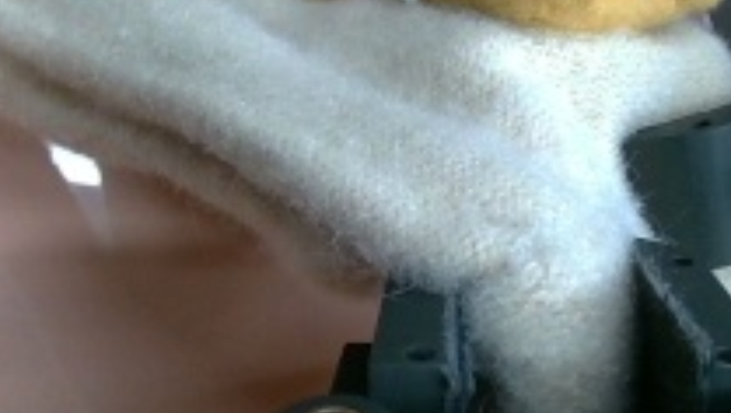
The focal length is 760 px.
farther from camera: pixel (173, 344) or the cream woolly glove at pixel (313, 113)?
Pixel (173, 344).
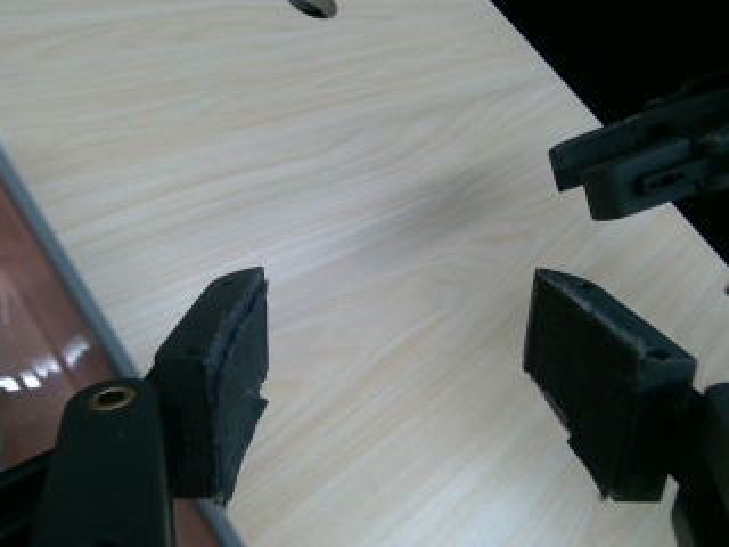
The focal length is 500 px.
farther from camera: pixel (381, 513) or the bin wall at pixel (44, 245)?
Pixel (381, 513).
